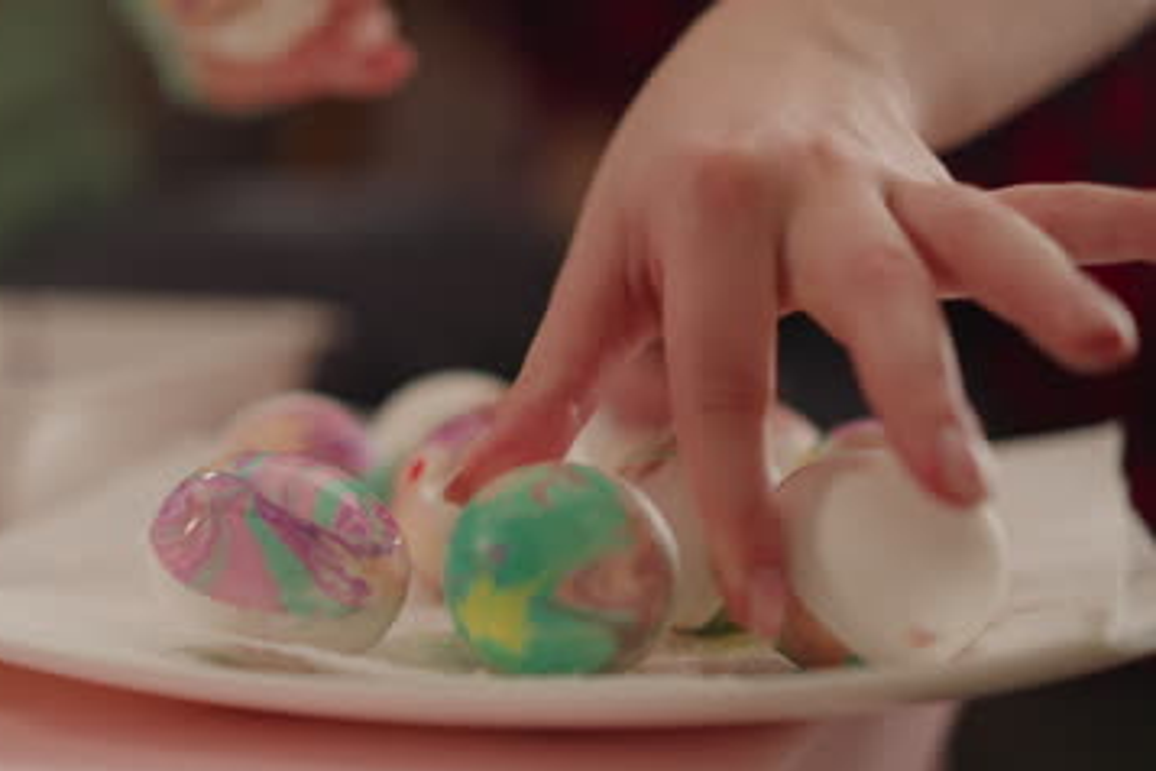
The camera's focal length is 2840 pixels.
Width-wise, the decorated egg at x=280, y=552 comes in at 3.7 cm.
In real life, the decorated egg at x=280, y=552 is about 5.3 cm long.
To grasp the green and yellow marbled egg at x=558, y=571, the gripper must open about 4.5 cm.
